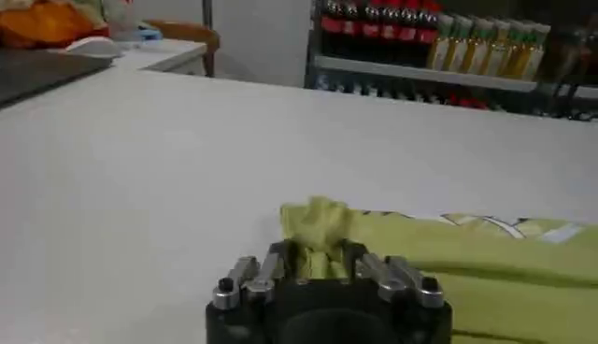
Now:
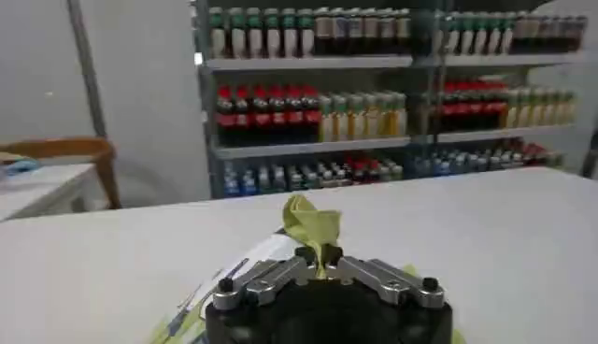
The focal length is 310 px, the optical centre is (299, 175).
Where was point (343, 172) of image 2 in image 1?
hidden
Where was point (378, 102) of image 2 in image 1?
[511, 32]
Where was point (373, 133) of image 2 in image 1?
[492, 69]
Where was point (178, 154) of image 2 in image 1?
[275, 59]
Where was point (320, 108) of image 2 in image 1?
[438, 29]
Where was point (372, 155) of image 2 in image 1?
[481, 97]
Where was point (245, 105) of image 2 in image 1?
[355, 11]
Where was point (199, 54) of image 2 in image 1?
out of view
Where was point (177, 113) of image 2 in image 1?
[281, 14]
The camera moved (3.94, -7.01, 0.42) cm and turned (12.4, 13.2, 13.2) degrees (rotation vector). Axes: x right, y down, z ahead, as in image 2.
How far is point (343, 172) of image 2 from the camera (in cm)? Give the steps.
In image 1: hidden, so can't triangulate
Depth ~ 143.9 cm
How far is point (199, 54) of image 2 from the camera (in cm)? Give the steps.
In image 1: out of view, so can't triangulate
Depth ~ 107.9 cm
